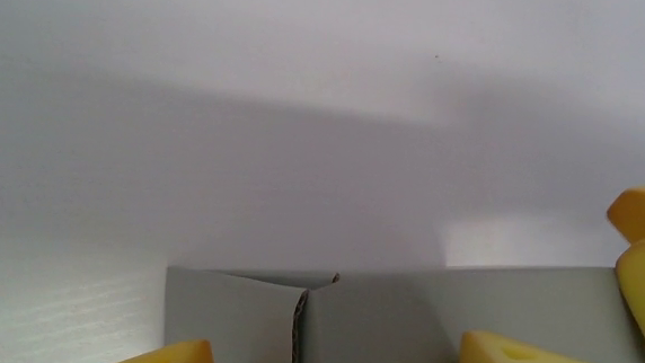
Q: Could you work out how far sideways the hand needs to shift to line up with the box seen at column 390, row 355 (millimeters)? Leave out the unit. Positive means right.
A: +12
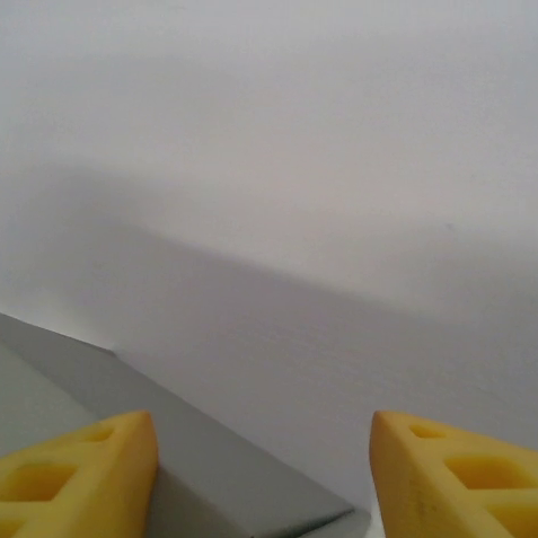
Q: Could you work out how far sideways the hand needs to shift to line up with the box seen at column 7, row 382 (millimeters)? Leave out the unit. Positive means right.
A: -81
